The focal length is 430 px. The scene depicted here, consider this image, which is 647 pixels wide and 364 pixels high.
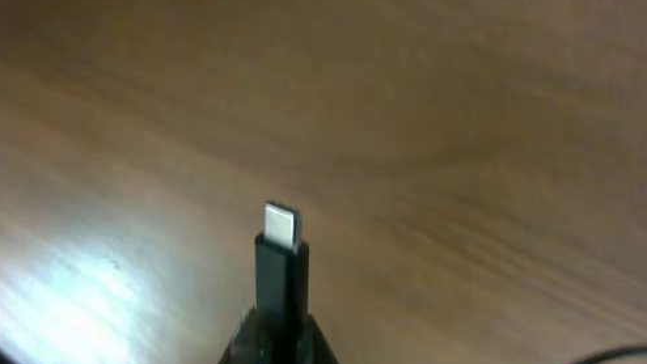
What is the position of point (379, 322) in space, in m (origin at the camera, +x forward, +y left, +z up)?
(0.356, -0.045, -0.116)

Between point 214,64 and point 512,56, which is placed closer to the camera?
point 512,56

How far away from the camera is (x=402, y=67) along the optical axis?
1.232ft

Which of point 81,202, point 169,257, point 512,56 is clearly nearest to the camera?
point 512,56

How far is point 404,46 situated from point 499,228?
0.564 ft

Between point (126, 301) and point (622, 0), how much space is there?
1.670ft

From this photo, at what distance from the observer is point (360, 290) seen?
1.191ft

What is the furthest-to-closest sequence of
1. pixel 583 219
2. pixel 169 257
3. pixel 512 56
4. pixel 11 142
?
pixel 11 142 > pixel 169 257 > pixel 512 56 > pixel 583 219

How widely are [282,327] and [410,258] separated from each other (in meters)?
0.28

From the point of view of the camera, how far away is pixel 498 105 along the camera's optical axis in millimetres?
352

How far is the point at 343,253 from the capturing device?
1.214 ft

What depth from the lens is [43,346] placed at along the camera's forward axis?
17.50 inches

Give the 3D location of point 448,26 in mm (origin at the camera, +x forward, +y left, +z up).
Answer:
(370, -106, 132)

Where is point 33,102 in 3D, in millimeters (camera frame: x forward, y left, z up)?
(491, 357, 98)

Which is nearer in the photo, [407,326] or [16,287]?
[407,326]

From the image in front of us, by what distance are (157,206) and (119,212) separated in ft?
0.16

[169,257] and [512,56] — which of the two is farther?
[169,257]

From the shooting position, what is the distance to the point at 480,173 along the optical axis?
1.146ft

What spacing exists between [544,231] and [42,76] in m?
0.56

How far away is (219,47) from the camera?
42.8 cm

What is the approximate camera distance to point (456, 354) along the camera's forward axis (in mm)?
338

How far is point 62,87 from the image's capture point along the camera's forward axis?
0.48 metres

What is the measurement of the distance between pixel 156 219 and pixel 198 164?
2.86 inches
